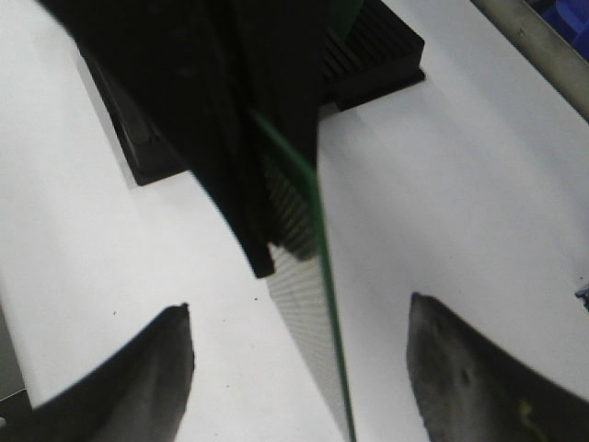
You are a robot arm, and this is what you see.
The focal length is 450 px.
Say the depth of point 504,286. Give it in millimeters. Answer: ~327mm.
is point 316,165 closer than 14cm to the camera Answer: Yes.
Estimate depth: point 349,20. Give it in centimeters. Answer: ~36.7cm.
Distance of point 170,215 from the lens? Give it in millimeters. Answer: ~320mm.
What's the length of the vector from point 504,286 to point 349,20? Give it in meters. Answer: ~0.238m.
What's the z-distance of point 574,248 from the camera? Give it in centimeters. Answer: ~34.7cm.
